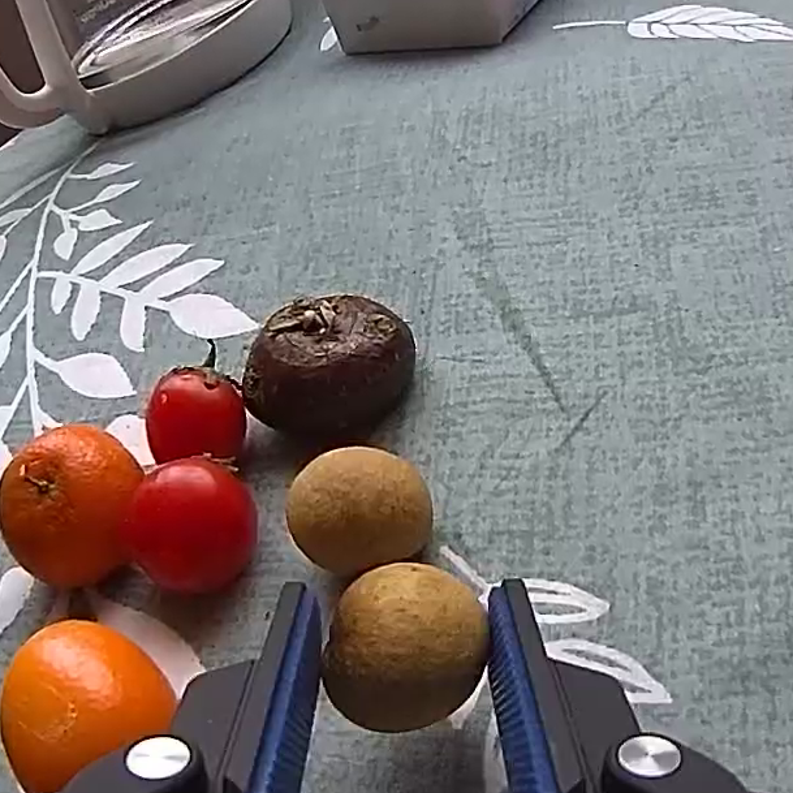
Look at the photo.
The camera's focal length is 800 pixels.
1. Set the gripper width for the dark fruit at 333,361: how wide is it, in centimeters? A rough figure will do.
Somewhere near 4 cm.
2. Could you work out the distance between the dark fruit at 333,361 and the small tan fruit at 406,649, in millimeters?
About 87 mm, straight-line.
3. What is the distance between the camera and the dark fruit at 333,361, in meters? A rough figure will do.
Estimated at 0.19 m.
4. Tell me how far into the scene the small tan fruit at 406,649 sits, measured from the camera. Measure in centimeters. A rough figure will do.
About 11 cm.
